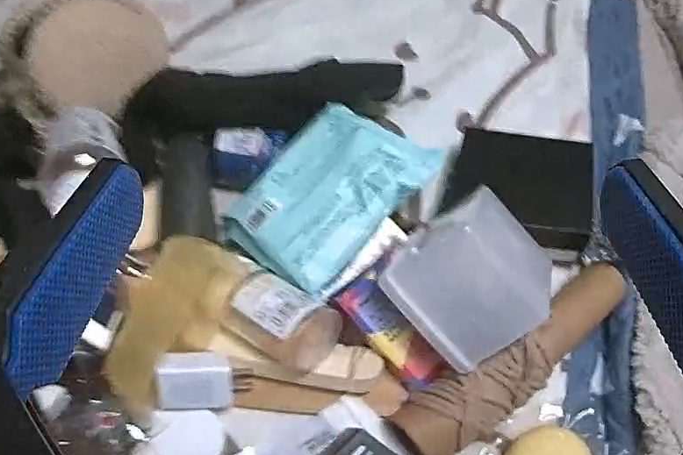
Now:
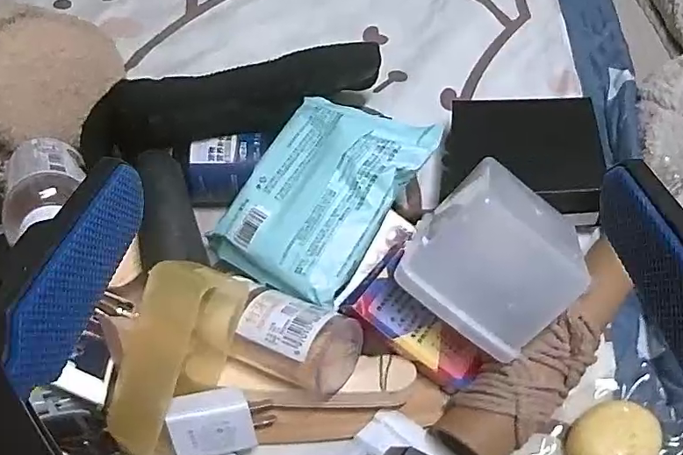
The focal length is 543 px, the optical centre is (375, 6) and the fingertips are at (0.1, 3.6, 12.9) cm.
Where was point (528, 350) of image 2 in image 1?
[484, 365]
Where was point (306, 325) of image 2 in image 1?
[294, 310]
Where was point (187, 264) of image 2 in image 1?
[199, 240]
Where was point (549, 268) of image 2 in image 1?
[516, 297]
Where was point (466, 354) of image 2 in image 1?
[430, 359]
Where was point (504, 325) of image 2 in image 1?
[467, 340]
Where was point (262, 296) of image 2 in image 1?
[260, 278]
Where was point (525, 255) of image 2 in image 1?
[497, 282]
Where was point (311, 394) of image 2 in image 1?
[287, 370]
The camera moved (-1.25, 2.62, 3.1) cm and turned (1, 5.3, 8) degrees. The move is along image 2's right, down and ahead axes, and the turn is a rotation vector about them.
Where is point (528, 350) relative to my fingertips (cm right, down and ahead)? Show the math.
In image 1: (484, 365)
Lens distortion: too large to triangulate
Depth ~ 25.4 cm
Right of the camera ~ 8.7 cm
Down from the camera ~ 19.5 cm
From the fingertips = (right, down, depth) - fingertips = (8.7, 19.5, 25.4) - (0.1, 3.6, 12.9) = (8.6, 15.9, 12.5) cm
Would the fingertips close on that exact spot? no
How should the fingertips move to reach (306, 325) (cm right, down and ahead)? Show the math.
In image 1: (294, 310)
Lens distortion: too large to triangulate
Depth ~ 24.3 cm
Right of the camera ~ -3.5 cm
Down from the camera ~ 16.4 cm
From the fingertips = (right, down, depth) - fingertips = (-3.5, 16.4, 24.3) - (0.1, 3.6, 12.9) = (-3.6, 12.8, 11.4) cm
Would the fingertips close on that exact spot? no
